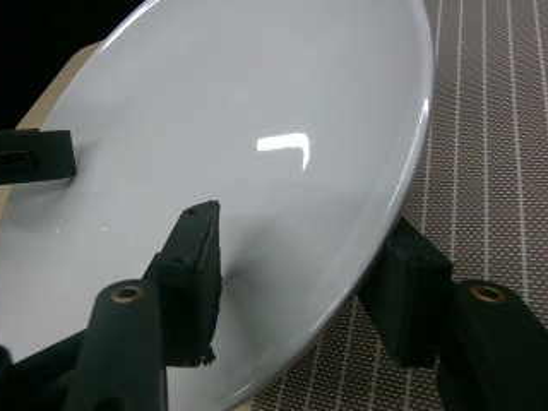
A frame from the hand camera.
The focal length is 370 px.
- Does the striped mat seen at (524,129) or the held plate seen at (235,129) sit farther from the camera? Answer in a sentence.
- Between the striped mat seen at (524,129) and the held plate seen at (235,129), the more distant from the lens is the striped mat.
- What's the distance between pixel (523,262) and the striped mat seen at (524,129)? Answer in a sentence.
- Taking depth into account, pixel (523,262) and the striped mat seen at (524,129) are 7.1 cm apart.
- pixel (95,166) further from lens than pixel (523,262)
(Y/N)
- Y
- Is pixel (146,221) or pixel (67,211) the nearer one? Answer in a sentence.
- Looking at pixel (146,221) and pixel (67,211), the camera sits closer to pixel (146,221).
- Is pixel (401,93) nearer to the point the photo was taken from than pixel (88,108)? (Y/N)
- Y
- what is distance of pixel (286,192) to the camera
Answer in a sentence.
- The camera sees pixel (286,192) at a depth of 9.9 cm.
- How much distance lies between pixel (401,93) and the held plate seen at (235,129), point to point? Answer in a sentence.
- Taking depth into account, pixel (401,93) and the held plate seen at (235,129) are 6.6 cm apart.
